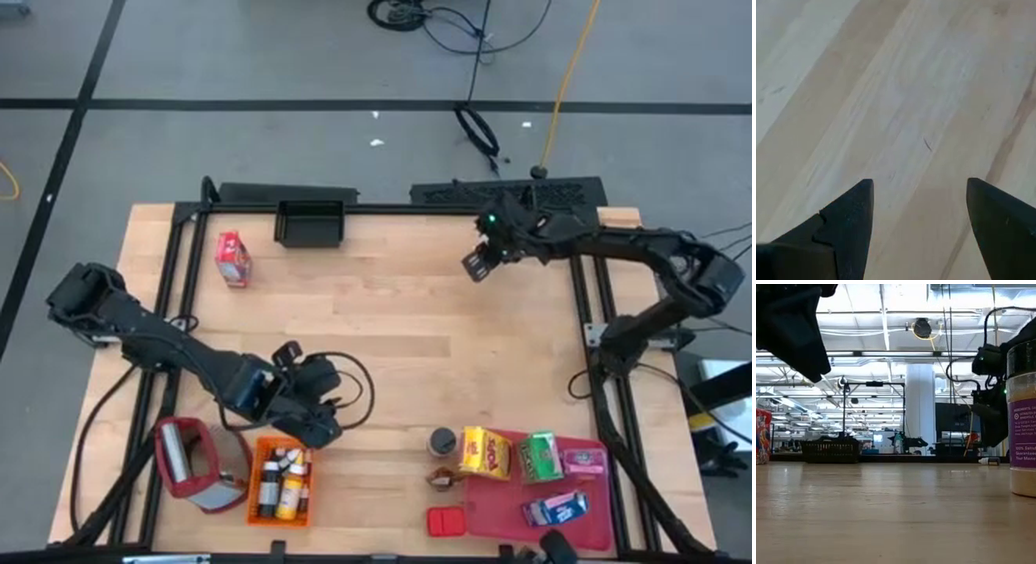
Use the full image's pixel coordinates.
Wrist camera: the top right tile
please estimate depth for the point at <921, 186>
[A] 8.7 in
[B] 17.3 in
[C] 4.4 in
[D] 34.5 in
[A] 8.7 in
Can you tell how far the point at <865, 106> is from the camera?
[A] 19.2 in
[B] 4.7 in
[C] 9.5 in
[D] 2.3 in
[C] 9.5 in
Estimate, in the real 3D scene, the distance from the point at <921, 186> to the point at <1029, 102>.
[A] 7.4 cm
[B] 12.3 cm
[B] 12.3 cm
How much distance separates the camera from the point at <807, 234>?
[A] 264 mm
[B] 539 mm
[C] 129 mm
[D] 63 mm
[D] 63 mm
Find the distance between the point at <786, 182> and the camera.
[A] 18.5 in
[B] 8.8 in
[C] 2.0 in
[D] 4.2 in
[B] 8.8 in
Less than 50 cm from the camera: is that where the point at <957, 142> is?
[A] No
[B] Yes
[B] Yes
